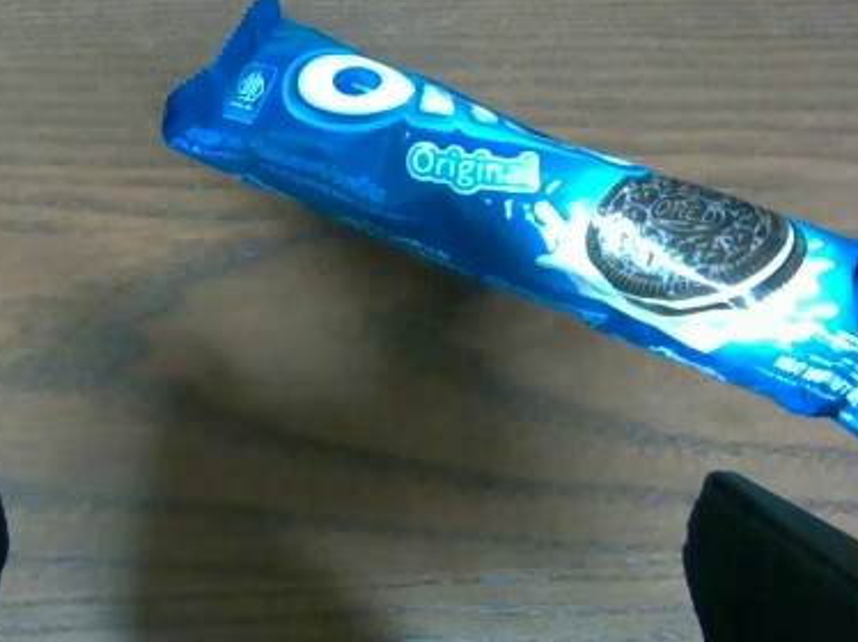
Operator: Does the extended centerline of the gripper come within 4 centimetres of the Oreo packet at (728,285)? Yes or no?
Robot: no
Operator: How much approach distance remains between the fingertips and the Oreo packet at (728,285)?
Robot: Approximately 7.5 centimetres.
